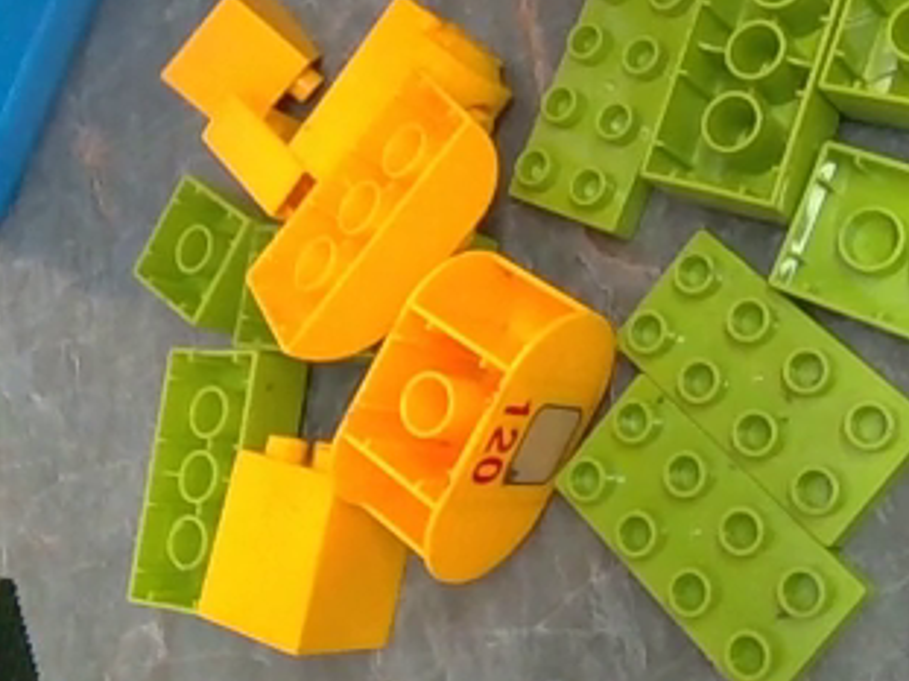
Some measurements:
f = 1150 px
Sorting the image centre and the green brick near [740, 577] by x descending, which comes first, the centre or the object?
Answer:
The object
Stitching this image onto the right end of a panorama, would the green brick near [740, 577] sit nearer the stitch line than the far edge?
Answer:
No
